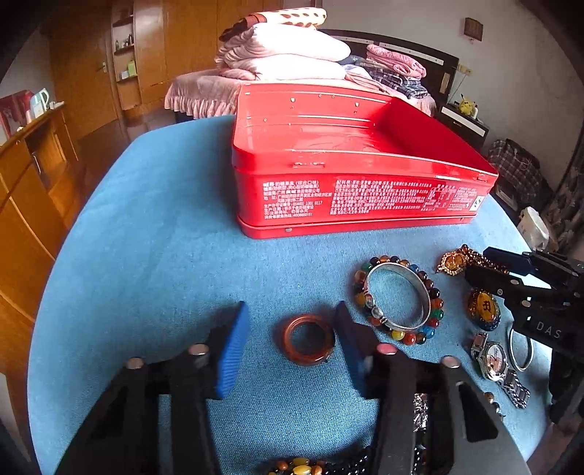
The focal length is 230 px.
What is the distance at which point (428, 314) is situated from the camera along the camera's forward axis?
4.65 inches

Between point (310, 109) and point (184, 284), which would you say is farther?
point (310, 109)

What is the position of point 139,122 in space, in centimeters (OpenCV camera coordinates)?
(-207.2, -172.7, 217.2)

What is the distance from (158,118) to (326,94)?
3.13 meters

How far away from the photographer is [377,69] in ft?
4.01

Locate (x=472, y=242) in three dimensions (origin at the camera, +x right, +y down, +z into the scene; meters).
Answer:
(0.182, -0.007, 0.172)

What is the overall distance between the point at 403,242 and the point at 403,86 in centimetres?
170.4

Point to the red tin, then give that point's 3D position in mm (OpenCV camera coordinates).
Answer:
(350, 197), at (38, -33, 140)

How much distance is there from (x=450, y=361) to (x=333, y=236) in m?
0.12

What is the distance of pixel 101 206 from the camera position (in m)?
0.18

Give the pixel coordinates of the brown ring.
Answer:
(308, 340)

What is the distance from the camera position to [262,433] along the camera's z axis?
81mm

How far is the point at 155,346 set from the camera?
0.10 meters

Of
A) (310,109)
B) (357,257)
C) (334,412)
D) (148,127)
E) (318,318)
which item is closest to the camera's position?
(334,412)

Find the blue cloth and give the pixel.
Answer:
[153, 256]

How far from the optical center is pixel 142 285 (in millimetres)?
128

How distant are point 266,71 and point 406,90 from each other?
1082 mm

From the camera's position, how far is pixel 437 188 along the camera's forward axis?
144 millimetres

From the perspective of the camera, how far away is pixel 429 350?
0.11 m
